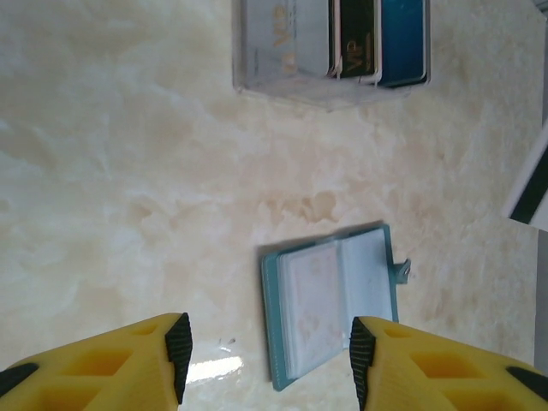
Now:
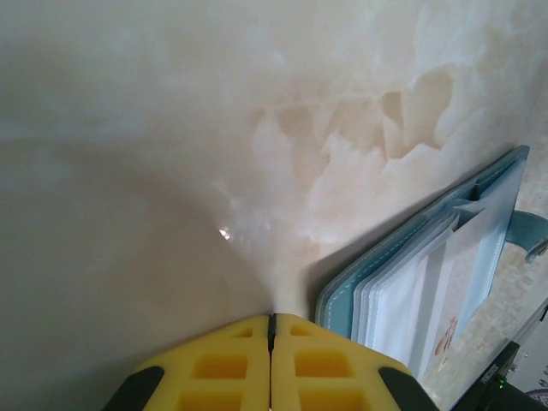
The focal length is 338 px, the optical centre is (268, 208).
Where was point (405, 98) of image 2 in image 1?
[312, 200]
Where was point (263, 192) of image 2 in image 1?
[262, 223]
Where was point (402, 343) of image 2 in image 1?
[330, 310]
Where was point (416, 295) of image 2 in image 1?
[332, 283]
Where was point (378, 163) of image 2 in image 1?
[305, 222]
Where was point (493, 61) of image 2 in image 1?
[356, 189]
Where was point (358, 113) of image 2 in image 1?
[293, 203]
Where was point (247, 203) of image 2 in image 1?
[257, 226]
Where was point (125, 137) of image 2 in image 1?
[229, 202]
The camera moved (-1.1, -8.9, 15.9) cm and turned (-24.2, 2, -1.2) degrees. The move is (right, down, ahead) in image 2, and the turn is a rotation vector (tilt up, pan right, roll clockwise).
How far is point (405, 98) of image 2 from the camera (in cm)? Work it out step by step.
Match in image 1: (312, 200)
Lens distortion: small
With the camera's turn undone = (312, 200) rotated by (24.2, -2, 1.2) degrees = (306, 48)
Parallax in x = 306 - 405 = -99 px
Pixels from centre = 306 - 268 = 38 px
Depth = (focal length × move right - pixels from centre × move ahead) / parallax = (338 × (-1.1) - 38 × 15.9) / (-99) = (-371.8 - 604.2) / (-99) = -976 / (-99) = 9.9 cm
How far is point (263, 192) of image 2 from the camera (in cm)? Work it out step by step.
Match in image 1: (262, 223)
Lens distortion: small
With the camera's turn undone = (262, 223) rotated by (24.2, -2, 1.2) degrees = (250, 73)
Parallax in y = 73 - 192 = -119 px
Pixels from centre = 73 - 208 = -135 px
Depth = (focal length × move down - pixels from centre × move ahead) / parallax = (338 × (-8.9) - (-135) × 15.9) / (-119) = (-3008.2 - (-2146.5)) / (-119) = -861.7 / (-119) = 7.2 cm
